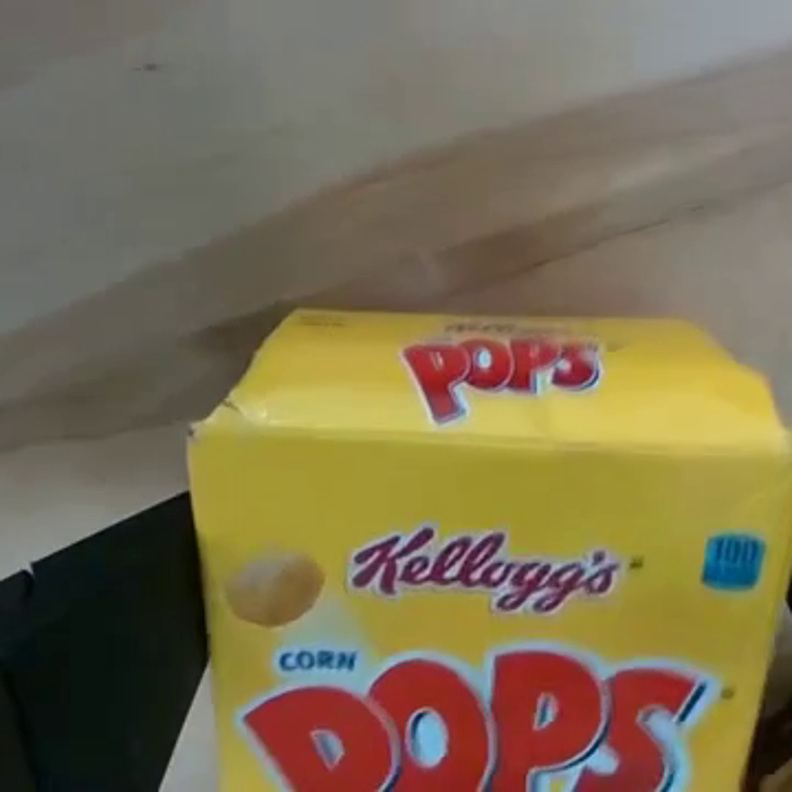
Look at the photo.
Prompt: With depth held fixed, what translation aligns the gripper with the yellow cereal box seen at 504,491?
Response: left 0.5 centimeters and up 1.6 centimeters

